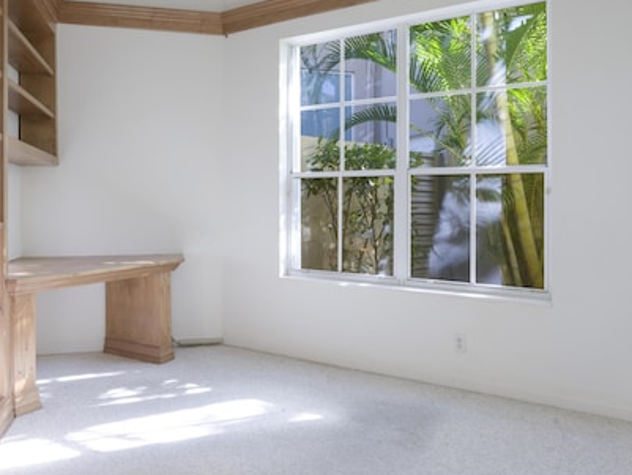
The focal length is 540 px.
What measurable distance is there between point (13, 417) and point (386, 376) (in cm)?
221

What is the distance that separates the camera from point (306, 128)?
4.04 metres

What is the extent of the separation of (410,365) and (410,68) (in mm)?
1942

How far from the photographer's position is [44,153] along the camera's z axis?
3.47 metres

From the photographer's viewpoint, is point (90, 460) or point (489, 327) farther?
point (489, 327)

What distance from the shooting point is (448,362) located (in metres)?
3.44

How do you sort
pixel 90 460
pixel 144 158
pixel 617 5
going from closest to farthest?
1. pixel 90 460
2. pixel 617 5
3. pixel 144 158

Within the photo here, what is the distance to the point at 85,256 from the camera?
394 cm

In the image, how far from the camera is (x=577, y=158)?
3018mm

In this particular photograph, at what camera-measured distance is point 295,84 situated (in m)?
4.05

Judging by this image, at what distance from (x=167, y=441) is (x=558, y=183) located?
2472mm

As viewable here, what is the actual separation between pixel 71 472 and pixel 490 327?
7.69ft

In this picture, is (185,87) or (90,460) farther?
(185,87)

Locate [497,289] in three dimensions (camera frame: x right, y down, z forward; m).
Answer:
(1.09, 0.31, 3.40)

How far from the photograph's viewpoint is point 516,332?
3.23 m

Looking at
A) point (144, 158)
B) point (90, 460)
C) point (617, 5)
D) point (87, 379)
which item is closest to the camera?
point (90, 460)

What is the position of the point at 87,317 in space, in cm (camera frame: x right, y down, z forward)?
(-175, 61, 404)

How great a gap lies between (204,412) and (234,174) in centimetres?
187

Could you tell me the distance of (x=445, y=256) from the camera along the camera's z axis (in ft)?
11.7

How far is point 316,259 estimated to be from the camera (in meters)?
4.07

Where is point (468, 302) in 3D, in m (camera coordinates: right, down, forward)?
(0.91, 0.38, 3.35)

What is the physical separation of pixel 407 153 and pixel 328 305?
117 cm
